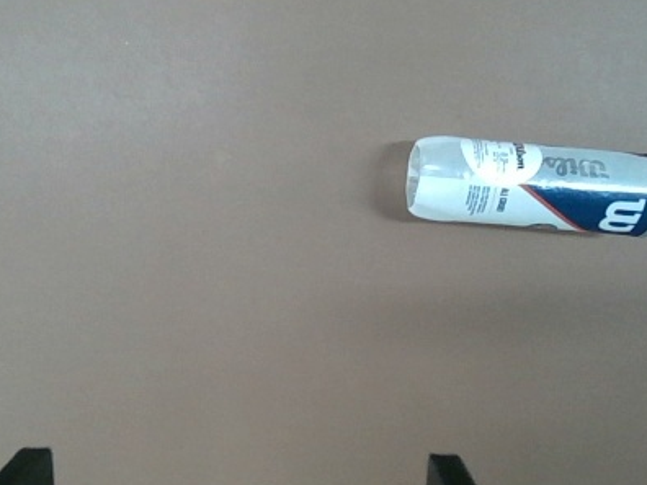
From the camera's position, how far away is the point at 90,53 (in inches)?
23.03

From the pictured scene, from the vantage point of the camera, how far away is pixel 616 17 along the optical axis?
599 mm

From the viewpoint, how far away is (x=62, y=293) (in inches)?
24.44

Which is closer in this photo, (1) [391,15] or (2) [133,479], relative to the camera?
(1) [391,15]

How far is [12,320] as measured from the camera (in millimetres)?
623

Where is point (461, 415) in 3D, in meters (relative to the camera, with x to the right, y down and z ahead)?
(0.141, 0.177, 0.656)

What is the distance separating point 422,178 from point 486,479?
335 millimetres

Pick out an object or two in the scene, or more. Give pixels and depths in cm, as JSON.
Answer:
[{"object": "can", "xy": [538, 185], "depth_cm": 54.6}]

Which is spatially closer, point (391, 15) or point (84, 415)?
point (391, 15)

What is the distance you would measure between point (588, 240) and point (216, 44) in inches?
15.92

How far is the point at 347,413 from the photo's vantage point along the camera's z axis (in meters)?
0.651

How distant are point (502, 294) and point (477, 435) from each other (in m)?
0.150

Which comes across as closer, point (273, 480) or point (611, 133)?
point (611, 133)

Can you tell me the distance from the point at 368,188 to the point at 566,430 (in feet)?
1.060

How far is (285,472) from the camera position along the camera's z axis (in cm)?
66.0

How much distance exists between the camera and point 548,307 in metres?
0.641

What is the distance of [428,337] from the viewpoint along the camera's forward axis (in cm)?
64.1

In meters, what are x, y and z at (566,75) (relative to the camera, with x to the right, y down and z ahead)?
(0.225, -0.155, 0.606)
